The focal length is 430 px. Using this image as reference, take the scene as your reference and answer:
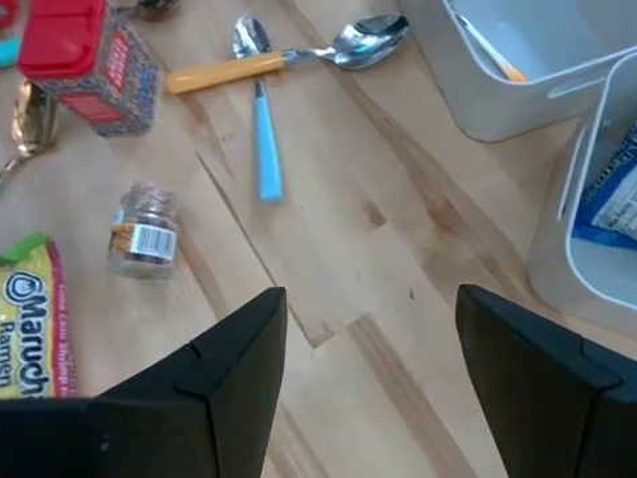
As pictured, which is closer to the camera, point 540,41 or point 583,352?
point 583,352

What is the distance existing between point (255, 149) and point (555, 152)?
0.21m

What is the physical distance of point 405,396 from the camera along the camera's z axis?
0.26 m

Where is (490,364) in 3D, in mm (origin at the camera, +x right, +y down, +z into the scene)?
(35, 26, 87)

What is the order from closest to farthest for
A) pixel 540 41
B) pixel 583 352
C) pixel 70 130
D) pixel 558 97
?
pixel 583 352, pixel 558 97, pixel 540 41, pixel 70 130

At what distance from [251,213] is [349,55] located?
0.452 feet

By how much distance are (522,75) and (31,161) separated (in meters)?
0.38

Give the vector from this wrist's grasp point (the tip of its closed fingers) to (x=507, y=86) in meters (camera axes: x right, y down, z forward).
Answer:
(0.085, -0.099, 0.117)

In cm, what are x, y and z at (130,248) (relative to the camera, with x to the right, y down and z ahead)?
(-11.4, 0.6, 26.9)

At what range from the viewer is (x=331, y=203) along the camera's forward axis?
11.96 inches

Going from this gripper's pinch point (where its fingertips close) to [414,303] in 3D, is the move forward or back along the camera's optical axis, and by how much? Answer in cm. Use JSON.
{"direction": "forward", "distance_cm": 16.9}

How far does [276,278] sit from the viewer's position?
294mm

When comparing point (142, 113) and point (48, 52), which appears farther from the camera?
point (142, 113)

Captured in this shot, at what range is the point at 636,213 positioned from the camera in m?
0.24

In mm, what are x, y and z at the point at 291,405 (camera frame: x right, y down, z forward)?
(-17, 104, 271)

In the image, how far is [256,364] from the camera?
0.08 meters

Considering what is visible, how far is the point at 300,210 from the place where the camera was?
12.03 inches

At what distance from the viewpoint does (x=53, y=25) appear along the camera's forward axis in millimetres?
273

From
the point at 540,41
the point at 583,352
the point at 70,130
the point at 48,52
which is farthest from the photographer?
the point at 70,130

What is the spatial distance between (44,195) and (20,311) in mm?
103

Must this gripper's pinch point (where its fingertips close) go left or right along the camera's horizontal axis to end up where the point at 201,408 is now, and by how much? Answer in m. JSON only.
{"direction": "left", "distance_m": 0.032}

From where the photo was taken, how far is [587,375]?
0.200ft

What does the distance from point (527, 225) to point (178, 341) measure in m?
0.24

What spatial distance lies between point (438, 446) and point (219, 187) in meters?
0.22

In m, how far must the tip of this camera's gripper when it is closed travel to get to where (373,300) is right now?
0.17

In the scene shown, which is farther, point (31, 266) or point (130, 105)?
point (130, 105)

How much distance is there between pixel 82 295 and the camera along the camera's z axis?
309 mm
